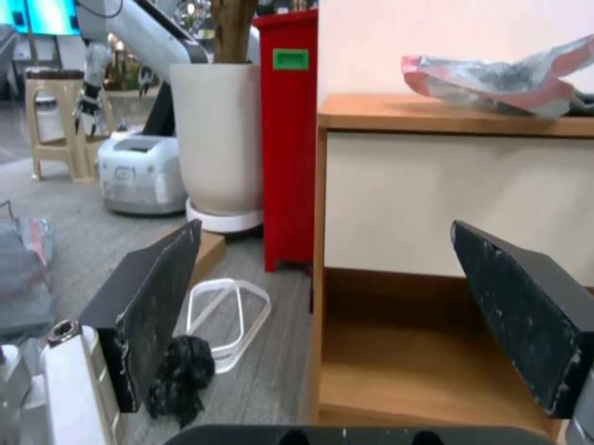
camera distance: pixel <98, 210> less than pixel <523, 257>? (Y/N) N
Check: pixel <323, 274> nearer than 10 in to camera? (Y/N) N
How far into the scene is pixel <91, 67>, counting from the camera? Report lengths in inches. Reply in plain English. From where the picture was taken, pixel <91, 67> is about 48.5 in away.
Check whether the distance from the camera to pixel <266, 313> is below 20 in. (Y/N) N
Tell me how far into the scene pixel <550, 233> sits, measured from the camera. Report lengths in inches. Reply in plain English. The distance from the camera to pixel <550, 233> comes out to 15.0 in.
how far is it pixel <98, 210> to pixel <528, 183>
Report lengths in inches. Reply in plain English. From pixel <98, 210> to pixel <528, 183> it is 62.1 in.
